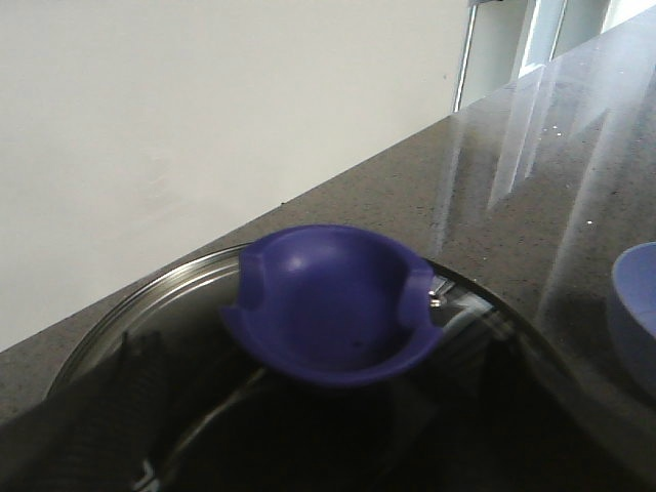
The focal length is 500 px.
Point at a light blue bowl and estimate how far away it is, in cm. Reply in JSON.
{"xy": [641, 327], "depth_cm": 30.9}
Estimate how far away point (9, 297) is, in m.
0.34
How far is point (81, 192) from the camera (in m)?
0.35
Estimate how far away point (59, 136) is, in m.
0.33
